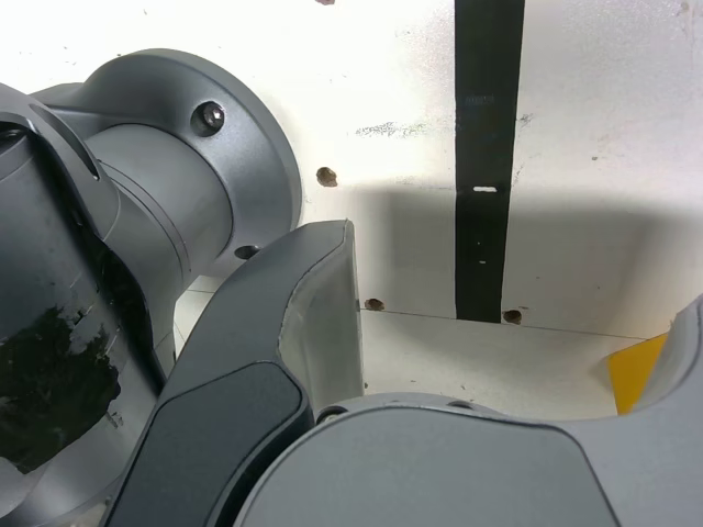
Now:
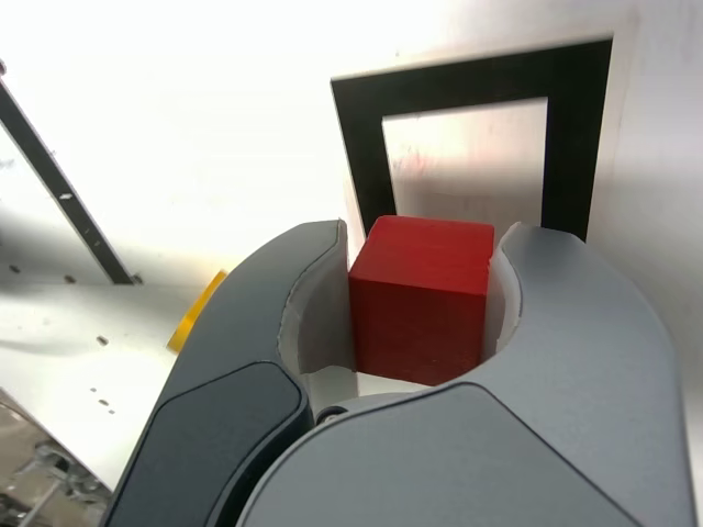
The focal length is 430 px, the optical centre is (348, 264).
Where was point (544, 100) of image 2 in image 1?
out of view
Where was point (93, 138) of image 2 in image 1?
[646, 100]
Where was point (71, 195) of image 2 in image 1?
[500, 189]
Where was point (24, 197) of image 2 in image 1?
[397, 183]
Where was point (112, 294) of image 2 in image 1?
[440, 331]
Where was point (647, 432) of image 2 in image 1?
on the gripper
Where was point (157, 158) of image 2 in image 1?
out of view
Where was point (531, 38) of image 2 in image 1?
out of view
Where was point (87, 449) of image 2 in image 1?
hidden
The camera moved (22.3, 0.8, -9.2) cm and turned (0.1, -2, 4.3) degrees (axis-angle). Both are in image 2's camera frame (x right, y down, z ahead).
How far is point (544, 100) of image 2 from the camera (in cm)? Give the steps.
In image 1: out of view, so can't triangulate
Depth by eye: about 15.2 cm
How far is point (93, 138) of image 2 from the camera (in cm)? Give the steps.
In image 1: (646, 100)
Lens distortion: small
Corrected for the turn = (646, 100) rotated by (-0.1, 2, -4.3) degrees = (655, 74)
Disparity in x = 655 - 93 = 562 px
Pixels from centre = 655 - 348 = 307 px
Depth = (focal length * move right - pixels from centre * move ahead) / disparity = (430 * 22.3 - 307 * (-9.2)) / 562 = (9589 - (-2824.4)) / 562 = 12413.4 / 562 = 22.1 cm
